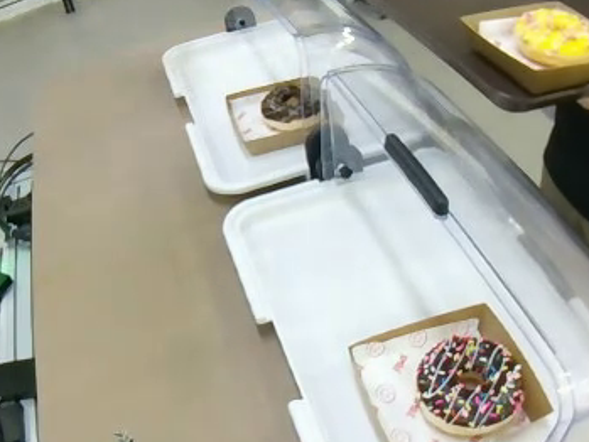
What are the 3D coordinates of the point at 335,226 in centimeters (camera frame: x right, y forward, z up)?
(4.5, 68.5, -0.6)

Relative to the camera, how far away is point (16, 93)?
2.96 metres

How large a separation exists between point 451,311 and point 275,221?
0.788ft

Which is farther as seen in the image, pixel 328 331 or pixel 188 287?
pixel 188 287

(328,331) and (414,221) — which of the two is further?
(414,221)

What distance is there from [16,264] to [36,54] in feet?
9.12

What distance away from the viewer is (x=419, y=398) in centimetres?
48.7

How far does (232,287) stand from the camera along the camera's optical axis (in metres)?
0.65

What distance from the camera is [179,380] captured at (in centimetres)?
57.2

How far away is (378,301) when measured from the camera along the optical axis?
0.60m

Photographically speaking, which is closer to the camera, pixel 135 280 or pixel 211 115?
pixel 135 280

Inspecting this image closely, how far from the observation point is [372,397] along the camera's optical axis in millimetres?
510

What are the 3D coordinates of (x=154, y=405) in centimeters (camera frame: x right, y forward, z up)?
(-13.3, 55.3, -17.5)

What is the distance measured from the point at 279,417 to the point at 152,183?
0.40 meters

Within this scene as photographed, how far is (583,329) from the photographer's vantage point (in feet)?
1.15

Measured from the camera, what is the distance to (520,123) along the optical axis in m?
2.26

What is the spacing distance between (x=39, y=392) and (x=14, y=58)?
3315 mm

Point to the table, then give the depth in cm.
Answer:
[157,375], 57.8 cm
